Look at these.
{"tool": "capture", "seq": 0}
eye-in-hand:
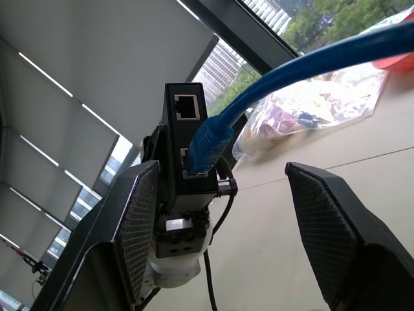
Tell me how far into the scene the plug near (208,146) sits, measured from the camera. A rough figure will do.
Its depth is about 4 in.
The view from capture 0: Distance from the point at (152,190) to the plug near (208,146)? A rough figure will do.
1 in
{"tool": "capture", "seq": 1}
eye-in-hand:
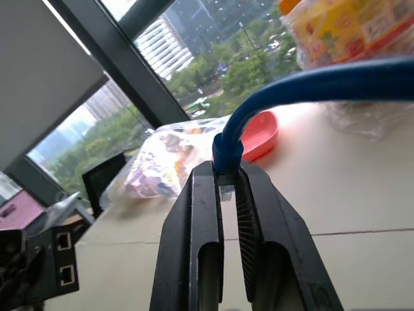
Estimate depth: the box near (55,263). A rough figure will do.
Close to 8 in.
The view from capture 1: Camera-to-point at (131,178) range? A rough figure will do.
About 24 in from the camera.
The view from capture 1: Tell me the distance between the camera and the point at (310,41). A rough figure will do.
Somewhere near 14 in.
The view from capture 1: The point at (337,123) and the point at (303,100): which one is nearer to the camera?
The point at (303,100) sits closer.
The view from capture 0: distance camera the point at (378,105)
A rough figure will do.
Depth: 16 in.
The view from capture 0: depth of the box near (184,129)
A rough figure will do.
Roughly 5 in from the viewpoint.
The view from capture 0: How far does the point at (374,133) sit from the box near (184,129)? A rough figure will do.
Around 14 in.
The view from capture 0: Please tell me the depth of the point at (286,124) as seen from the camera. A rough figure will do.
About 22 in from the camera.
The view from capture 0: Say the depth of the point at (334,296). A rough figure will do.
3 in, roughly.
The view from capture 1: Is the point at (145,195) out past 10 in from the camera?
Yes.
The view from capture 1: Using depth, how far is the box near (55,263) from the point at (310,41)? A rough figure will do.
16 in
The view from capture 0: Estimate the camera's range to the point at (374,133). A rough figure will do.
15 in or so.
